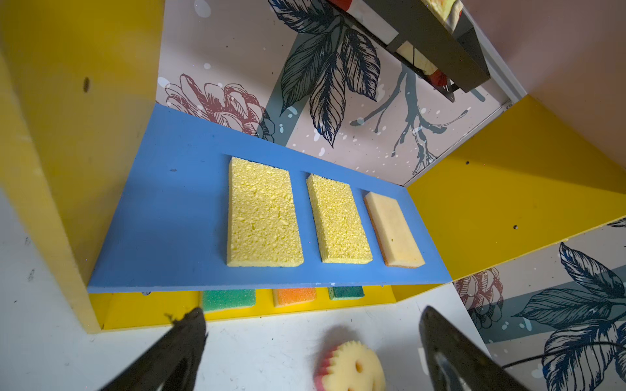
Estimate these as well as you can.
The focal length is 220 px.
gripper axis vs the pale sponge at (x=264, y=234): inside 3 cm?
No
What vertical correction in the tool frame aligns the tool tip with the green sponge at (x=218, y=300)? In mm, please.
The gripper's vertical error to the green sponge at (x=218, y=300), expressed in its own frame, is 160 mm down.
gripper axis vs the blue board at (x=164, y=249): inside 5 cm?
No
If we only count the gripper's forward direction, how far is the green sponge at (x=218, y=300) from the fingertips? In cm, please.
It's 13.6 cm.
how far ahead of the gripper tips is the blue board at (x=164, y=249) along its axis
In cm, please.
Around 8.5 cm forward.
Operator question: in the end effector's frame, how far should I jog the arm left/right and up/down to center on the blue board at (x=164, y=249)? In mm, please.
Aligning the claw with the blue board at (x=164, y=249) in gripper coordinates takes 122 mm to the left and 36 mm down.
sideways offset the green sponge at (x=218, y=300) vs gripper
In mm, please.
Roughly 119 mm to the left for the green sponge at (x=218, y=300).
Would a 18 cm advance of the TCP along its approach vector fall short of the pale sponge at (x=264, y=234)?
No
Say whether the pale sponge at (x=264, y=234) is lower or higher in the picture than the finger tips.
In the picture, the pale sponge at (x=264, y=234) appears higher than the finger tips.
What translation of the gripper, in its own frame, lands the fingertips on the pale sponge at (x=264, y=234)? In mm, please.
Using the gripper's own axes, the move from the fingertips to the pale sponge at (x=264, y=234) is 46 mm to the left, 51 mm down and 122 mm forward.
